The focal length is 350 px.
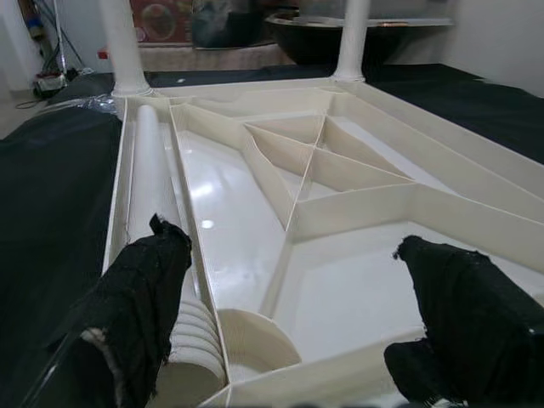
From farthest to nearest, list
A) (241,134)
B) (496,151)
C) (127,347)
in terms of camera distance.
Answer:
(241,134), (496,151), (127,347)

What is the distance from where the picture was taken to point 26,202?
302mm

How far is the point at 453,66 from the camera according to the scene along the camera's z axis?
0.773 m

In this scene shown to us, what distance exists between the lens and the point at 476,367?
0.070 metres

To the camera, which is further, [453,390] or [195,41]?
[195,41]

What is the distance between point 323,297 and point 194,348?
9.5cm

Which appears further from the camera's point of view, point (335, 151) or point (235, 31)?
point (235, 31)

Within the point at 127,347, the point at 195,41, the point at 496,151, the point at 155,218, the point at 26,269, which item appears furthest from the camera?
the point at 195,41

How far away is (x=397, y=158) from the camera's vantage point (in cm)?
36.6

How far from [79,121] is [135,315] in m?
0.485

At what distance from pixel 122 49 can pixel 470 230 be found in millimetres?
421

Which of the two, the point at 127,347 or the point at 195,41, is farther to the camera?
the point at 195,41

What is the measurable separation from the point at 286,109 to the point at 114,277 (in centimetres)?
44.5

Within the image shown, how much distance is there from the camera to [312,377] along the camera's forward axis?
5.21 inches

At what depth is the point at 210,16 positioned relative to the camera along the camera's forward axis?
37.19 inches

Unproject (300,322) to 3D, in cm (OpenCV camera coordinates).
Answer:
(1.3, 6.3, 18.8)

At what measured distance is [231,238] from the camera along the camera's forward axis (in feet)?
0.811

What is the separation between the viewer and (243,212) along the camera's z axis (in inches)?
10.88

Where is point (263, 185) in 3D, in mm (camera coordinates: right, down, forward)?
(-11, -17, 306)

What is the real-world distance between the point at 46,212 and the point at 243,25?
34.44 inches

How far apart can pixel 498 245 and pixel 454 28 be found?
70.1cm

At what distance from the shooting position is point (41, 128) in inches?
17.65

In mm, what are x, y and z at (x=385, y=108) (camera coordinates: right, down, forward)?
(142, -126, 456)
